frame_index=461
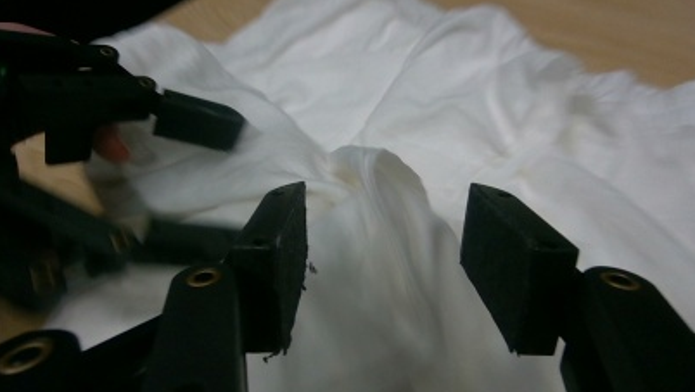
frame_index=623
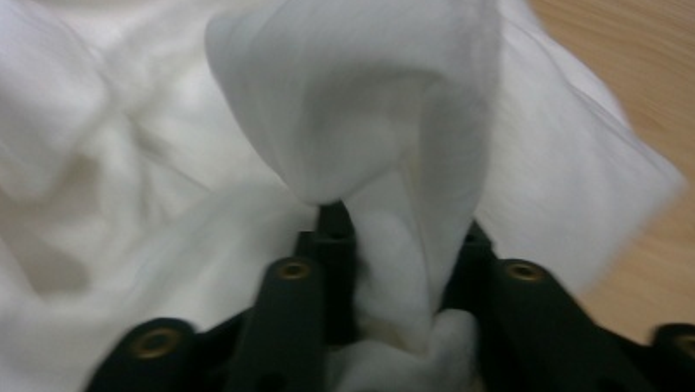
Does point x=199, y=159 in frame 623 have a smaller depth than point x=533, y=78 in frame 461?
Yes.
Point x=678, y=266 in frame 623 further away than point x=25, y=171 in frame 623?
Yes.
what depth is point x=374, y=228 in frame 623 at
0.089 m.
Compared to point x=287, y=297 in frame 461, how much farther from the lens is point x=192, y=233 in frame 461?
0.066 m.
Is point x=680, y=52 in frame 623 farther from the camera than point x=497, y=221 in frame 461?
Yes.
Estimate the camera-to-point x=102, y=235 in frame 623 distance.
0.123 m.
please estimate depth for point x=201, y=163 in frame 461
0.223 m.
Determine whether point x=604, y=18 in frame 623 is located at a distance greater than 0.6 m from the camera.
No.
